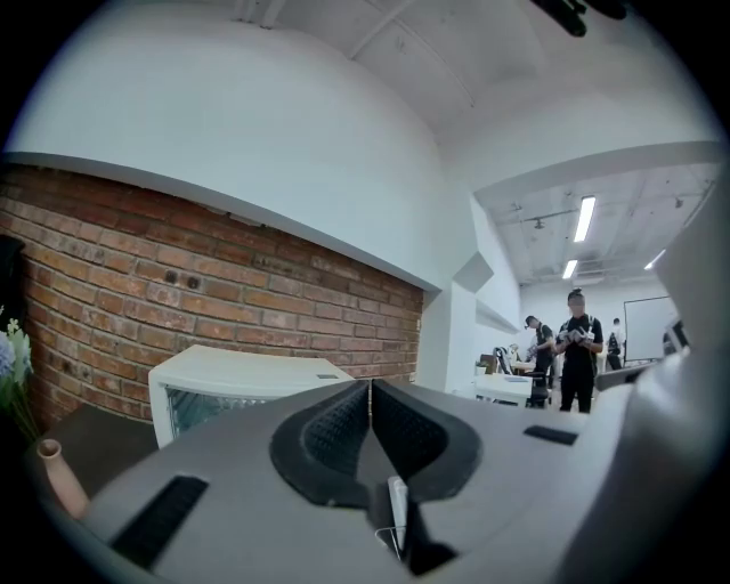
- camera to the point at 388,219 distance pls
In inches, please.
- 27.7 in
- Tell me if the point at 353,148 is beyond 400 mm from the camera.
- yep
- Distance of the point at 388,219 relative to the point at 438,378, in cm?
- 84.6 cm
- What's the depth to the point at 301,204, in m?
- 0.466 m
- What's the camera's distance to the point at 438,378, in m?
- 0.846 m
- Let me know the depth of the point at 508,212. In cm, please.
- 209.9 cm
